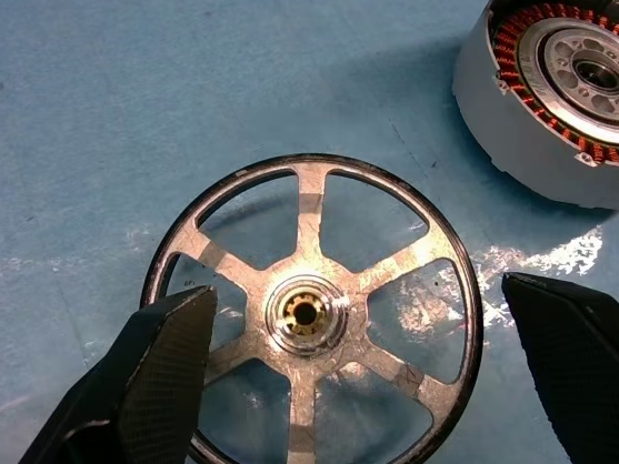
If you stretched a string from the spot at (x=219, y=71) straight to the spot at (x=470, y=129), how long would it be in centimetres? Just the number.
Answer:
9.3
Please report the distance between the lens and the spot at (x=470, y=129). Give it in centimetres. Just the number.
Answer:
15.5
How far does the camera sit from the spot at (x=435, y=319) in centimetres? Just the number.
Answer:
13.9
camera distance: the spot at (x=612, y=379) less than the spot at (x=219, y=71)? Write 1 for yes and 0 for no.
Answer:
1
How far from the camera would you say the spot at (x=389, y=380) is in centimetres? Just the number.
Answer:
10.4
